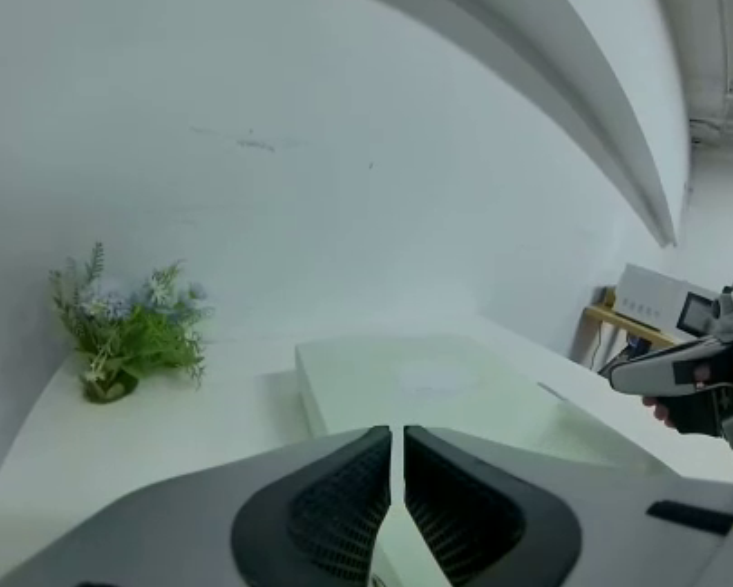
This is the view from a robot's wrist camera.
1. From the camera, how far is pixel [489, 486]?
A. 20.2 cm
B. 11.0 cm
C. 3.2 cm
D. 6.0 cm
D.
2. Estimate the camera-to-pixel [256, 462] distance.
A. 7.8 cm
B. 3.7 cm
A.
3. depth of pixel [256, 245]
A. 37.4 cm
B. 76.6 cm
A.
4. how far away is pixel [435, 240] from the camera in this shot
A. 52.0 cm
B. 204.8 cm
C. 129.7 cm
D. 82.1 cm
A.
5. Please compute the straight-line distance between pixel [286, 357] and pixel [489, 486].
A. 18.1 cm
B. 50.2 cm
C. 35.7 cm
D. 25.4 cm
C.
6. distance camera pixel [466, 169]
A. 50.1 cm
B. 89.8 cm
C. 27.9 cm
A.
